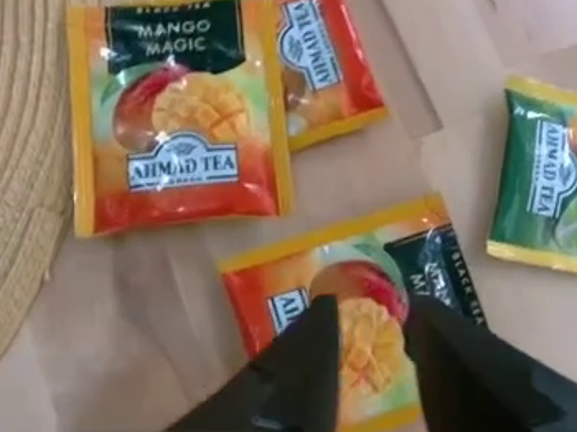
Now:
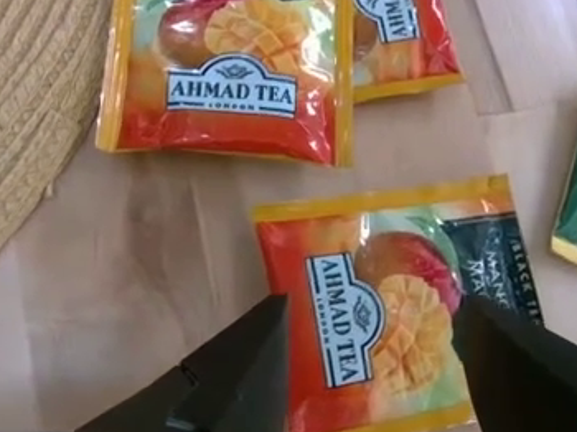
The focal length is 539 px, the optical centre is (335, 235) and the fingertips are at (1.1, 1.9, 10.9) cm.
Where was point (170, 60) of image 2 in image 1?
[127, 147]
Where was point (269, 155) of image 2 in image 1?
[222, 217]
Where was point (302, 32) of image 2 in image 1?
[236, 100]
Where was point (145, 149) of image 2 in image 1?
[118, 229]
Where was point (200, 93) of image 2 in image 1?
[155, 173]
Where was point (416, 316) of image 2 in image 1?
[370, 332]
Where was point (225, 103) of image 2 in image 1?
[177, 178]
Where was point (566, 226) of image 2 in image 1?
[499, 230]
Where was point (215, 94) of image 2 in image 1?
[168, 172]
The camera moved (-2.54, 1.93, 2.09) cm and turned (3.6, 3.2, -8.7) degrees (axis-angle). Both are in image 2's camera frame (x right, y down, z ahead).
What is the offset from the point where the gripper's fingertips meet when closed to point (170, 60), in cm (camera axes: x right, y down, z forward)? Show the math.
In image 1: (127, 147)
Lens distortion: small
Without the rotation = (127, 147) rotated by (-3.6, -3.2, 8.7) degrees = (108, 147)
Disparity in y = 147 - 60 = 87 px
Pixels from centre = 147 - 235 = -88 px
Depth = (focal length * move down - pixels from centre * move ahead) / disparity = (539 * 1.93 - (-88) * 2.09) / 87 = (1040.27 - (-183.92)) / 87 = 1224.19 / 87 = 14.1 cm
Right of the camera = (x - centre x) * depth / focal length = (170 - 335) * 14.1 / 539 = -4.3 cm
Down from the camera = (y - centre y) * depth / focal length = (60 - 235) * 14.1 / 539 = -4.6 cm
From the fingertips = (right, down, depth) - fingertips = (-4.3, -4.6, 14.1) - (1.1, 1.9, 10.9) = (-5.4, -6.5, 3.2) cm
Between the fingers? no
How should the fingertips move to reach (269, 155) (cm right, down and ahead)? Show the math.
In image 1: (222, 217)
Lens distortion: small
Without the rotation = (222, 217) rotated by (-3.6, -3.2, 8.7) degrees = (192, 231)
Disparity in x = 192 - 269 = -77 px
Pixels from centre = 192 - 335 = -143 px
Depth = (focal length * move right - pixels from centre * move ahead) / disparity = (539 * (-2.54) - (-143) * 2.09) / (-77) = (-1369.06 - (-298.87)) / (-77) = -1070.19 / (-77) = 13.9 cm
Right of the camera = (x - centre x) * depth / focal length = (269 - 335) * 13.9 / 539 = -1.7 cm
Down from the camera = (y - centre y) * depth / focal length = (155 - 235) * 13.9 / 539 = -2.1 cm
From the fingertips = (right, down, depth) - fingertips = (-1.7, -2.1, 13.9) - (1.1, 1.9, 10.9) = (-2.8, -4.0, 3.0) cm
Between the fingers? no
